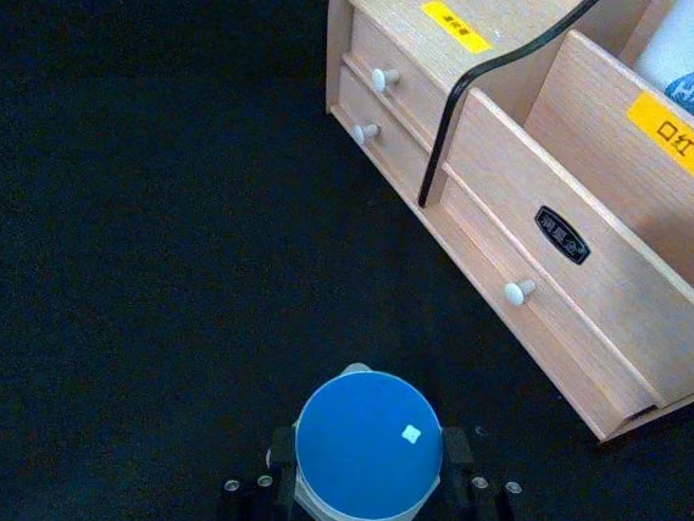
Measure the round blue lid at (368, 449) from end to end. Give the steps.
Actual size ~ 4.6 cm
Edge pixels: (368, 371), (368, 519)
Apparent size = 519 - 371 = 148 px
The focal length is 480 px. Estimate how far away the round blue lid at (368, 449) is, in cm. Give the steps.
Distance from the camera = focal length * actual size / apparent size = 480 * 4.6 / 148 = 14.9 cm
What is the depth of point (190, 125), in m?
0.325
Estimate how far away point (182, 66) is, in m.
0.357
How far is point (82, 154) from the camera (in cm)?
30.6
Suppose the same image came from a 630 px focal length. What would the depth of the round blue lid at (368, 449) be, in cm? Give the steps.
Distance from the camera = focal length * actual size / apparent size = 630 * 4.6 / 148 = 19.6 cm
